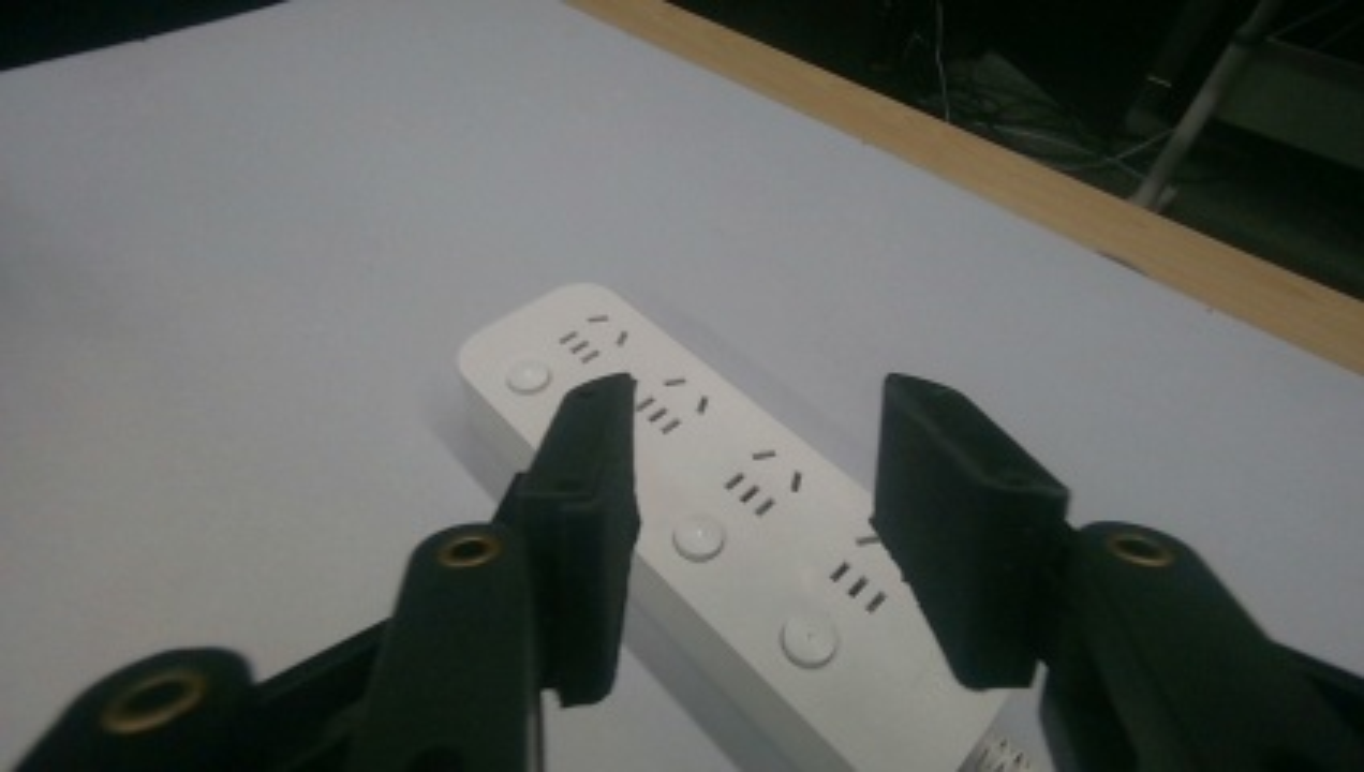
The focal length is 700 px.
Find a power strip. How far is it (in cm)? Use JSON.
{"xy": [764, 580], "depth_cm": 19.3}
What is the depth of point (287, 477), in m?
0.243
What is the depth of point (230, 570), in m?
0.220
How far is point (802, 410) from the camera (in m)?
0.275
